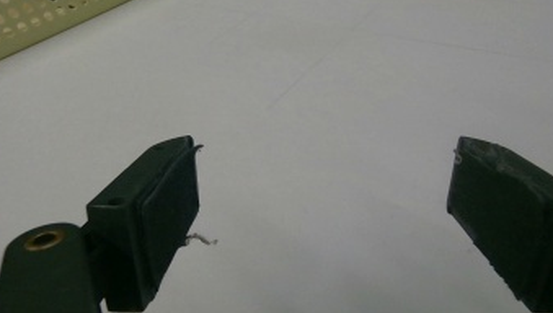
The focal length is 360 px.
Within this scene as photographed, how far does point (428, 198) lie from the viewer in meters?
0.186

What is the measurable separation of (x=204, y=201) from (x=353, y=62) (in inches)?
6.60

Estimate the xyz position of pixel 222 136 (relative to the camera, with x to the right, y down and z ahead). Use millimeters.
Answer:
(-37, -14, 248)

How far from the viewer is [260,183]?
212 millimetres

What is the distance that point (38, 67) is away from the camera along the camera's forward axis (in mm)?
369

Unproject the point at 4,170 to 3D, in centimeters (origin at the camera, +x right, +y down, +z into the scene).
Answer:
(-19.1, 1.0, 25.8)

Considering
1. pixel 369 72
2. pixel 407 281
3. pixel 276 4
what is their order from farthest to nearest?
pixel 276 4, pixel 369 72, pixel 407 281

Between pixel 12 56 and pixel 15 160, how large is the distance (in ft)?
0.652

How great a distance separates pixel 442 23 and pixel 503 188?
289 mm

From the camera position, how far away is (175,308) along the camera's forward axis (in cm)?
16.7

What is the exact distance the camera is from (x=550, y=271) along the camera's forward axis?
0.216ft

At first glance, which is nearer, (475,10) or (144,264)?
(144,264)

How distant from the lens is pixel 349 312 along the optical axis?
0.153 metres

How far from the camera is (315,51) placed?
31.0 cm

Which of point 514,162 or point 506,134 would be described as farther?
point 506,134

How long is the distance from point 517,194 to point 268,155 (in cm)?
16.6

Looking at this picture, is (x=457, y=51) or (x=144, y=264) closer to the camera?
(x=144, y=264)

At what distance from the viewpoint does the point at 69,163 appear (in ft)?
0.826

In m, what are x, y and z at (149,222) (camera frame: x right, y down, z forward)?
(-0.024, 0.013, 0.070)

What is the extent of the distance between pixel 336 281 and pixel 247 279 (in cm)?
4.2

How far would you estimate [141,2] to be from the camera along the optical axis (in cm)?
45.9

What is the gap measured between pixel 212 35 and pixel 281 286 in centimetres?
27.8

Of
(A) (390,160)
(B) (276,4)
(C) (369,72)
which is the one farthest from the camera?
(B) (276,4)
